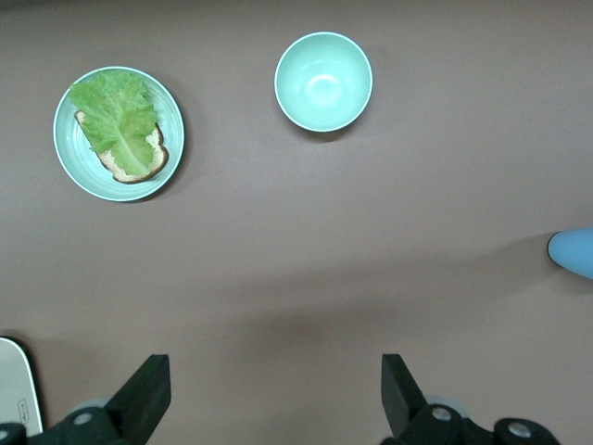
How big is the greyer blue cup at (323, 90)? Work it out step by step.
Real size ≈ 13.5 cm
Edge pixels: (323, 31), (323, 131)
Apparent size = 131 - 31 = 100 px
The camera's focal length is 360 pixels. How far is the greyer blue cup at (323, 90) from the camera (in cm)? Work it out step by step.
Depth = focal length * real size / apparent size = 360 * 13.5 / 100 = 48.6 cm
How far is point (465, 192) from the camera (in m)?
0.557
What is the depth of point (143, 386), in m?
0.125
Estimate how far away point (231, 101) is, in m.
0.556
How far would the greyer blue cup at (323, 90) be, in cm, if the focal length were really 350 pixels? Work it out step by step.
Depth = focal length * real size / apparent size = 350 * 13.5 / 100 = 47.2 cm
